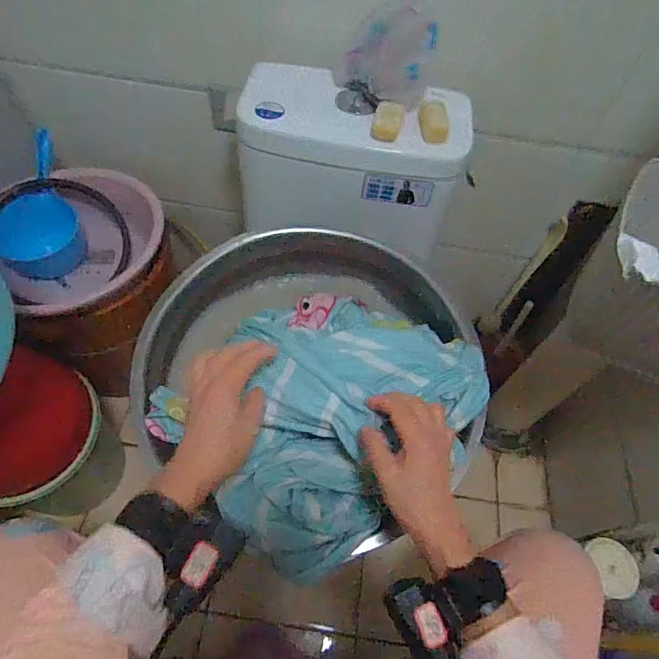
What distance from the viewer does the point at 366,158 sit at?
717mm

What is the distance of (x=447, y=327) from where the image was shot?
26.92 inches

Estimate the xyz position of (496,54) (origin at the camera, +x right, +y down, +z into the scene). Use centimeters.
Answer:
(29.7, -49.1, 81.9)

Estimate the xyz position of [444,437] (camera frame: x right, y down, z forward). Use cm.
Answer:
(11.1, 10.4, 44.4)

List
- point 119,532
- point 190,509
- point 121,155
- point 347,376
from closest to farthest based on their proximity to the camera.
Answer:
1. point 119,532
2. point 190,509
3. point 347,376
4. point 121,155

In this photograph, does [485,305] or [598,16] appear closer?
[598,16]

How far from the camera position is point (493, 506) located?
3.633 ft

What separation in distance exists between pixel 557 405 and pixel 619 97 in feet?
2.05

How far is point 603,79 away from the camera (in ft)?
2.64

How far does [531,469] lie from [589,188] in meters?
0.67

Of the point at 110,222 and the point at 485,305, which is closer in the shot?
the point at 110,222

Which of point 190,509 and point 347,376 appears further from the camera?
point 347,376

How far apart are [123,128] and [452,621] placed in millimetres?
1211

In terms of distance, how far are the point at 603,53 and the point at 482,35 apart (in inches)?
7.88

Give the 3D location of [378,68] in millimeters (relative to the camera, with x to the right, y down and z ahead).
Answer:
(71, -380, 669)

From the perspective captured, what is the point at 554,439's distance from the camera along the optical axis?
107.6 centimetres

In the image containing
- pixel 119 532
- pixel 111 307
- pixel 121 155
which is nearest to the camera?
pixel 119 532

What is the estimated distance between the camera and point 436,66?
837mm

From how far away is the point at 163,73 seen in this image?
3.160 ft

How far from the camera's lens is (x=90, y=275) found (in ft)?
3.13

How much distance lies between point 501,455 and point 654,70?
89.0 cm

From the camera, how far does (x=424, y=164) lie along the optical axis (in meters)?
0.70

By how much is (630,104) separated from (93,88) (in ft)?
3.76
